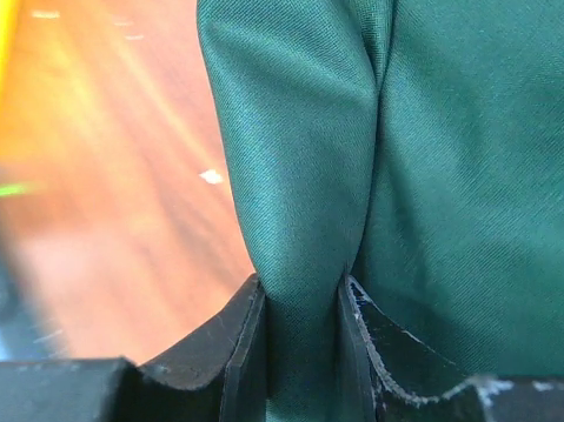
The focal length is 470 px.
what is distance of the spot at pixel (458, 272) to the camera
Approx. 4.7 inches

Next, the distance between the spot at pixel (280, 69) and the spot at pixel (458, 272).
Approx. 2.7 inches

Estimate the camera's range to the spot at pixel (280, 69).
Approx. 4.6 inches

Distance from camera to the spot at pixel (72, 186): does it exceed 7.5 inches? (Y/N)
Y

